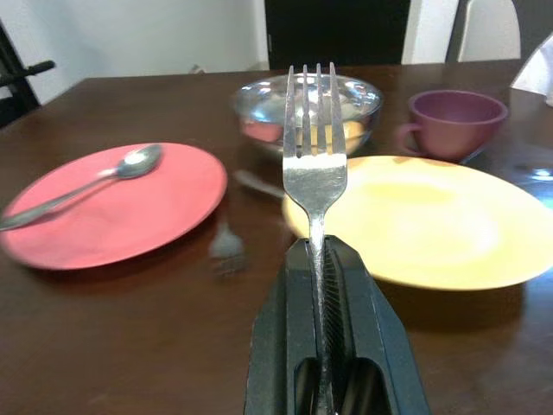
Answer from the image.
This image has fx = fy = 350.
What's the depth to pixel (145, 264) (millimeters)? around 290 mm
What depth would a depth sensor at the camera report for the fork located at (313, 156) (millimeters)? around 127 mm
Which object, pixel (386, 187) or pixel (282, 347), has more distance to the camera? pixel (386, 187)
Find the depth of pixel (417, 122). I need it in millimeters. around 365 mm
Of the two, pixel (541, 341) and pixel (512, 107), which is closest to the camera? pixel (541, 341)
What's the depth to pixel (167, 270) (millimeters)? around 283 mm
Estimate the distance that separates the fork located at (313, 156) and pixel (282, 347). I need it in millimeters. around 76 mm
